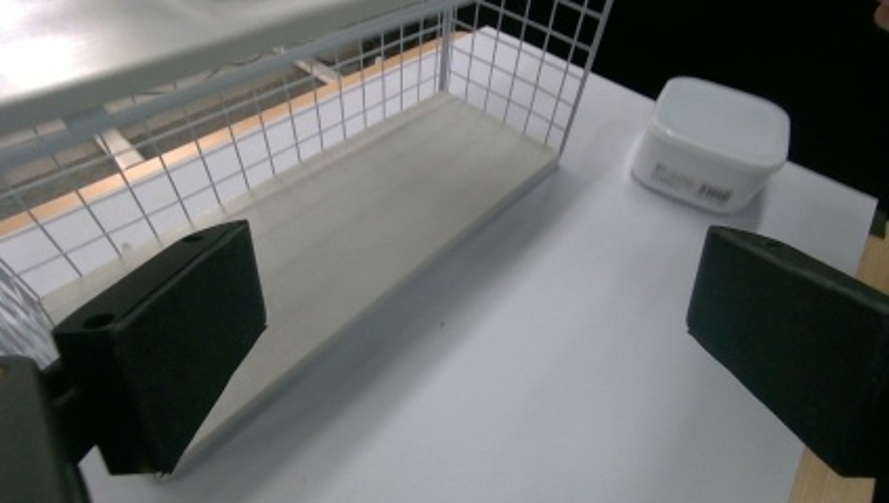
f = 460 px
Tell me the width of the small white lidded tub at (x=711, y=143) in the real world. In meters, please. 0.108 m
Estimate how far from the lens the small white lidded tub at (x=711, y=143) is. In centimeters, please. 38.2 cm
